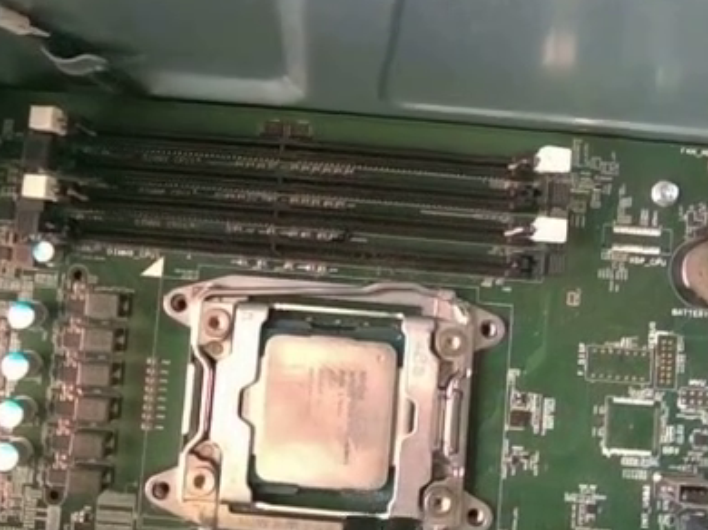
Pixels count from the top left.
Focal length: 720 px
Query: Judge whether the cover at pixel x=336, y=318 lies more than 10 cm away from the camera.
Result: Yes
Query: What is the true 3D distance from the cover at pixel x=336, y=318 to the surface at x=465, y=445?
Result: ~5.3 cm
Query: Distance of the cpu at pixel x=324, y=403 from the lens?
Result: ~20.8 cm
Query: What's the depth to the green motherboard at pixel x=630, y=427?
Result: ~21.9 cm
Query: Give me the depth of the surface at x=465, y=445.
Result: ~21.1 cm
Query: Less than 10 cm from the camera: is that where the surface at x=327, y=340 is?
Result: No
